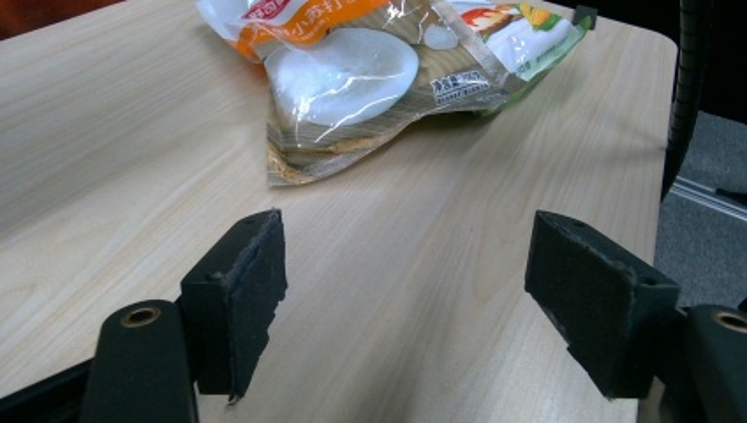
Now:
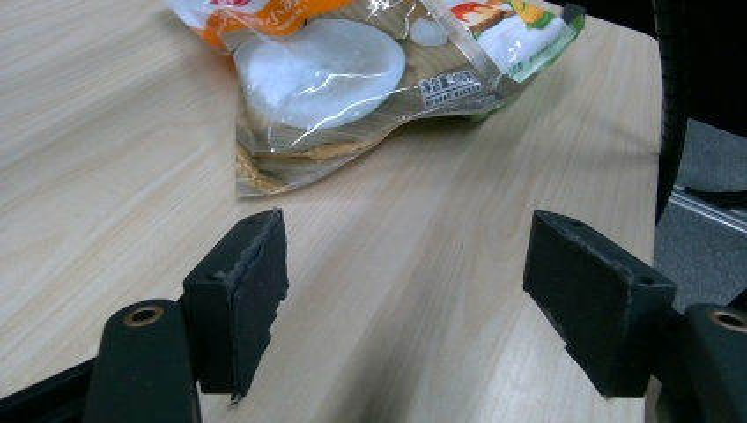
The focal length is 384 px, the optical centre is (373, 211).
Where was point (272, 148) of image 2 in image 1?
[298, 144]
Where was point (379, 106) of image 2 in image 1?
[395, 104]
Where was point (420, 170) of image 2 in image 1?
[433, 162]
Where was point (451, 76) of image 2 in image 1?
[461, 76]
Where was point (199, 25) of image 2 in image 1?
[233, 37]
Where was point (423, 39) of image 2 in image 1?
[435, 43]
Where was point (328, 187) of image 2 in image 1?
[349, 178]
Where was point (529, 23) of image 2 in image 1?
[536, 26]
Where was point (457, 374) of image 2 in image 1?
[465, 340]
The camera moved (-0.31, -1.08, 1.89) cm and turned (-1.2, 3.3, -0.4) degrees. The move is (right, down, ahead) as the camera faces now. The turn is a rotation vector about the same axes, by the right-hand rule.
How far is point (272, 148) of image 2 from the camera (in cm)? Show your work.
In image 1: (298, 144)
Lens distortion: small
With the camera's turn undone = (298, 144) rotated by (1.2, -3.3, 0.4) degrees = (275, 134)
Shift in y = 134 - 148 = -14 px
Pixels from centre = 134 - 211 = -77 px
Depth = (focal length × move down - pixels from centre × move ahead) / shift = (384 × (-1.08) - (-77) × 1.89) / (-14) = (-414.72 - (-145.53)) / (-14) = -269.19 / (-14) = 19.2 cm
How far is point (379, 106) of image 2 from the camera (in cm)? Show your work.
In image 1: (395, 104)
Lens distortion: small
With the camera's turn undone = (395, 104) rotated by (1.2, -3.3, 0.4) degrees = (374, 96)
Shift in y = 96 - 106 = -10 px
Pixels from centre = 96 - 211 = -115 px
Depth = (focal length × move down - pixels from centre × move ahead) / shift = (384 × (-1.08) - (-115) × 1.89) / (-10) = (-414.72 - (-217.35)) / (-10) = -197.37 / (-10) = 19.7 cm
